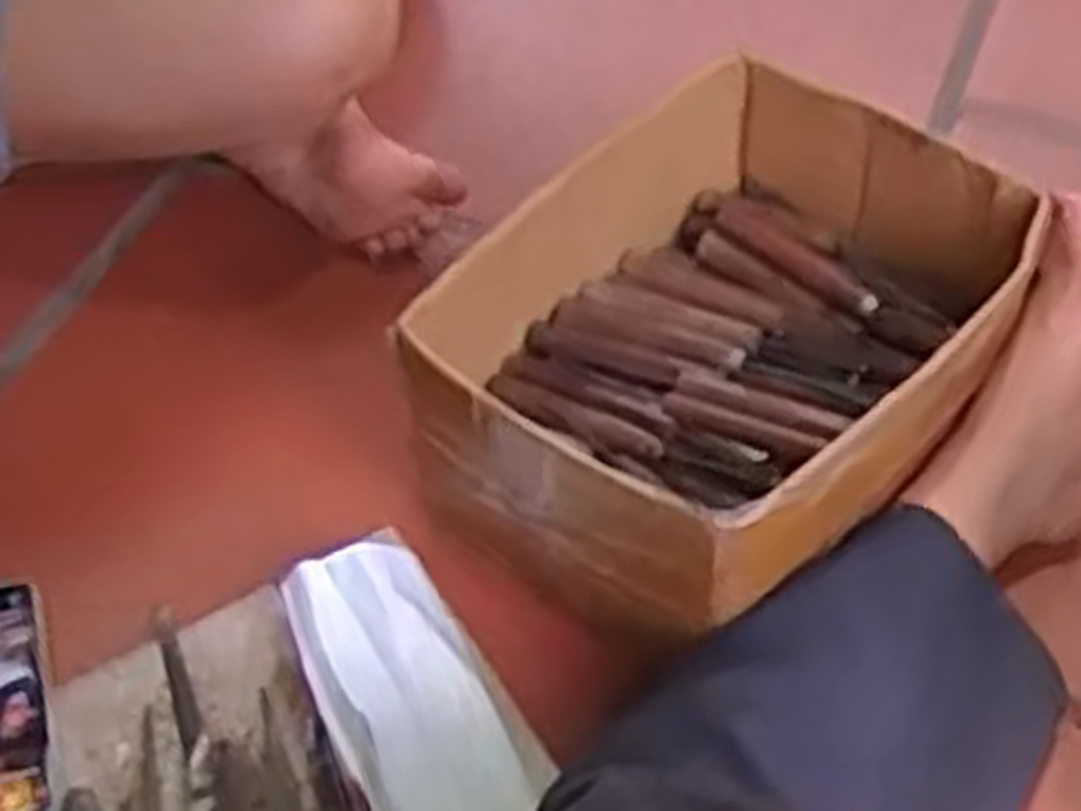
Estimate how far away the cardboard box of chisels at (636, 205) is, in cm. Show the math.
Edges: (475, 542), (956, 145)
Physical size: about 35.0 cm
Size in pixels = sqrt((956 - 475)^2 + (542 - 145)^2) = 624 px
Focal length: about 1580 px
Depth = focal length * physical size / size in pixels = 1580 * 35.0 / 624 = 88.6 cm
